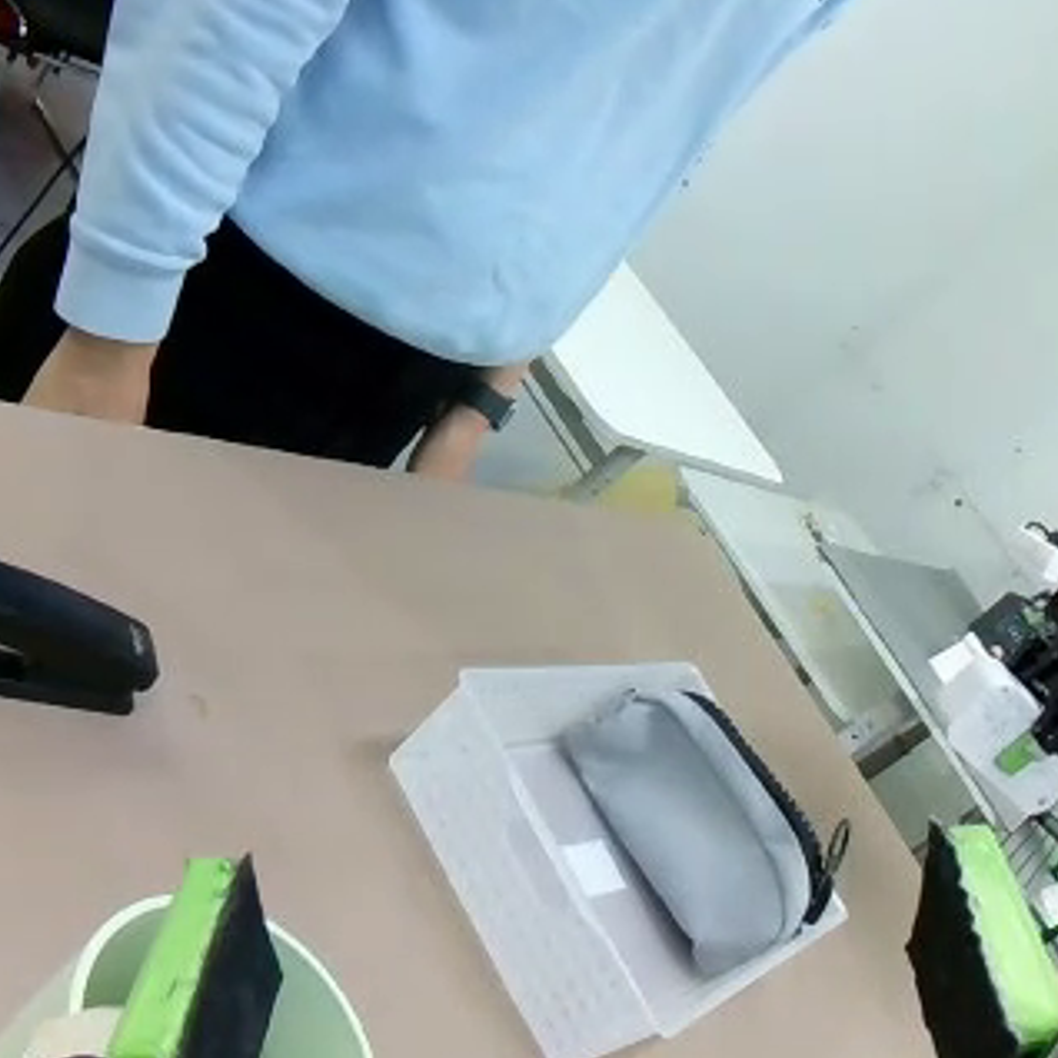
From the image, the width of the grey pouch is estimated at 4.2 inches.
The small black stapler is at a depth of 17.6 inches.
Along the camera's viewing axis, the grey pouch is 29.2 inches out.
